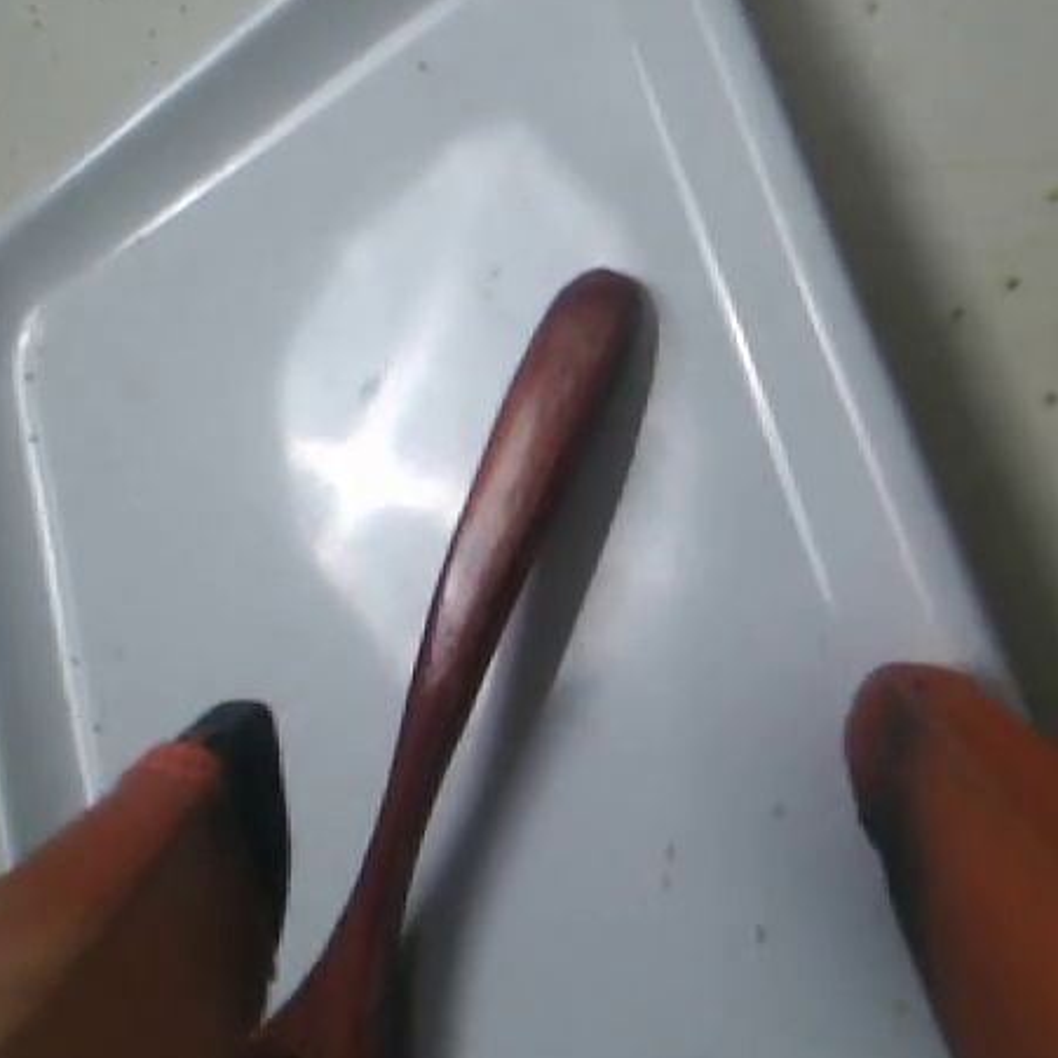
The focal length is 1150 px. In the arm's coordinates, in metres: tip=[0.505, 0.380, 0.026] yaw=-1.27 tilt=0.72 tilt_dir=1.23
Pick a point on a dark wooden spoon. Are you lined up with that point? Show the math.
Dark wooden spoon: pixel (329, 1028)
Spot straight below the gripper: (748, 735)
Offset right in the image ≈ -0.061 m
Offset up in the image ≈ -0.048 m
Image right, in the arm's axes = (cos(yaw), sin(yaw)) = (cos(-1.27), sin(-1.27)) = (0.296, -0.955)
Image up, in the arm's axes = (-sin(yaw), cos(yaw)) = (0.955, 0.296)
Move = offset right × image right + offset up × image up = -0.061 × (0.296, -0.955) + (-0.048) × (0.955, 0.296) = (-0.064, 0.044) m
New position = tip + move = (0.505, 0.380) + (-0.064, 0.044) = (0.441, 0.424) m
Length of the move = √((-0.064)² + 0.044²) = 0.078 m
Lined up (within 0.02 m)? 0.078 ≥ 0.02, so no
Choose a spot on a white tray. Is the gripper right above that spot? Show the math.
White tray: pixel (231, 353)
Spot straight below the gripper: (748, 735)
Offset right in the image ≈ -0.107 m
Offset up in the image ≈ 0.057 m
Image right, in the arm's axes = (cos(yaw), sin(yaw)) = (cos(-1.27), sin(-1.27)) = (0.296, -0.955)
Image up, in the arm's axes = (-sin(yaw), cos(yaw)) = (0.955, 0.296)
Move = offset right × image right + offset up × image up = -0.107 × (0.296, -0.955) + 0.057 × (0.955, 0.296) = (0.023, 0.119) m
New position = tip + move = (0.505, 0.380) + (0.023, 0.119) = (0.528, 0.499) m
Length of the move = √(0.023² + 0.119²) = 0.121 m
Lined up (within 0.02 m)? 0.121 ≥ 0.02, so no
